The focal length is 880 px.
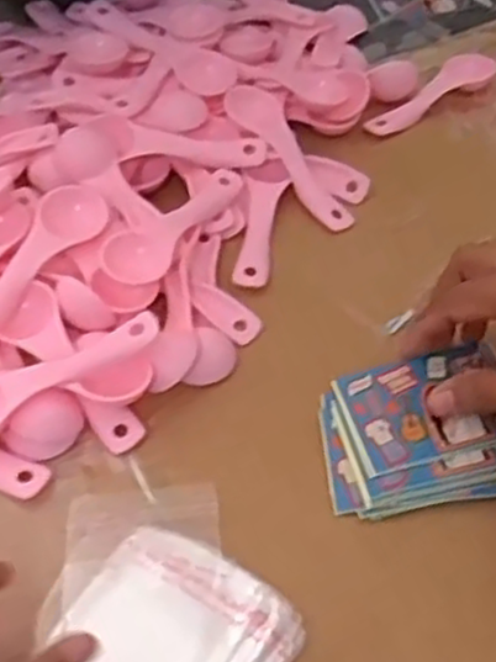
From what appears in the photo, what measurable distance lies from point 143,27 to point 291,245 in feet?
0.616

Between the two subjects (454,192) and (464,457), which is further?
(454,192)

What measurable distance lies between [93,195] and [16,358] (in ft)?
0.332

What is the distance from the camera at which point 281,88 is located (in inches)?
23.17

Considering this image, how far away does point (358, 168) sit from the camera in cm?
56.0

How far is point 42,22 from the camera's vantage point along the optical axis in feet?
2.051

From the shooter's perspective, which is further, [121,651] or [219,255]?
[219,255]

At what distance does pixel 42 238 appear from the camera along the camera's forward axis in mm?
491

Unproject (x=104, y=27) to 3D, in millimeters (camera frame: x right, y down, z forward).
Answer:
(-91, -194, 590)

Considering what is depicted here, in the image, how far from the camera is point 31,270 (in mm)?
486

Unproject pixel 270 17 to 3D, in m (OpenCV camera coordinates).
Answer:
(0.018, -0.230, 0.664)

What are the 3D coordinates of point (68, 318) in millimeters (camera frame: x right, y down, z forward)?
(-93, -6, 474)

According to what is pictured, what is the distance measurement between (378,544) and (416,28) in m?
0.440

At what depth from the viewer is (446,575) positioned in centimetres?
39.5

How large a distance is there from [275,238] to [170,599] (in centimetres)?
22.5

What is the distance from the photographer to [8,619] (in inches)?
15.39

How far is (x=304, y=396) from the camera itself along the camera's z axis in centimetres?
45.8

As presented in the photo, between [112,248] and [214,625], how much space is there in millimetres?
208

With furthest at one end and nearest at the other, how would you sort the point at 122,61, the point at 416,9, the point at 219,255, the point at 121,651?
1. the point at 416,9
2. the point at 122,61
3. the point at 219,255
4. the point at 121,651

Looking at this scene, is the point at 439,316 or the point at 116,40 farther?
the point at 116,40

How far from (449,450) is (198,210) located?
0.677ft

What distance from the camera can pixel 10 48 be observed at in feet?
2.074

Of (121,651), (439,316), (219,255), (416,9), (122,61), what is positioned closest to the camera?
(121,651)
